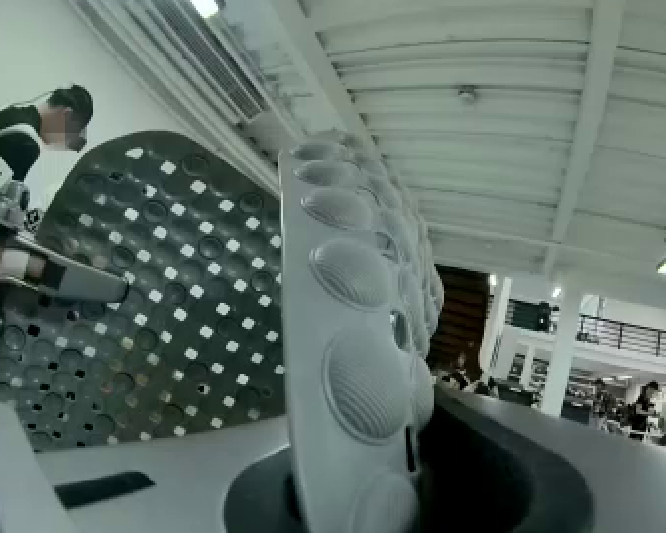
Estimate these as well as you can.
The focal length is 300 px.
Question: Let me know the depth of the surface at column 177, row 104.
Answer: 8.1 feet

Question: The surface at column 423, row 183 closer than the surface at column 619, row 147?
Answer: no

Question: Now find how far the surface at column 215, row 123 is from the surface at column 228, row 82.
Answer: 1.4 feet

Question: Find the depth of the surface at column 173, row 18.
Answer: 5.5 feet

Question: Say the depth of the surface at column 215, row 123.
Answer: 8.1 feet

